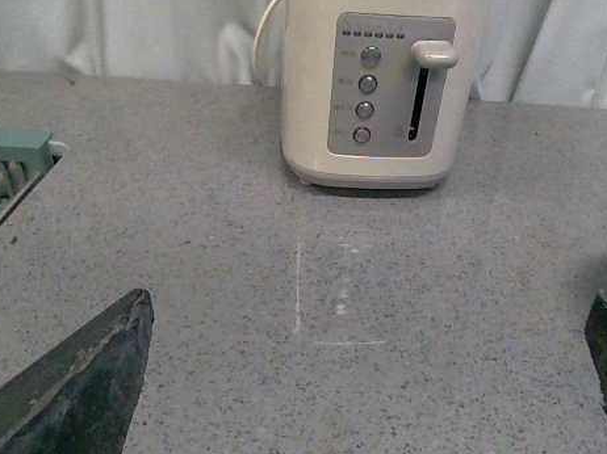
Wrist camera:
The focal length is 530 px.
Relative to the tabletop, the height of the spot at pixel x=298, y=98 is 9.0 centimetres.
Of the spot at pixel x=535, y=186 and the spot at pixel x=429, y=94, the spot at pixel x=535, y=186 is lower.
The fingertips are 17.3 centimetres off the tabletop.
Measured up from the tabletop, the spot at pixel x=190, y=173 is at 0.0 centimetres.
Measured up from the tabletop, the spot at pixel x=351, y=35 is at 14.4 centimetres.
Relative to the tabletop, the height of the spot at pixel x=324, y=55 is 12.8 centimetres.
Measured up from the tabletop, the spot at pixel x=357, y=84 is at 10.8 centimetres.
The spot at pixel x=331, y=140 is 6.0 centimetres above the tabletop.
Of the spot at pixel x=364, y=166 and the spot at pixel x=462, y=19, the spot at pixel x=462, y=19 is higher.
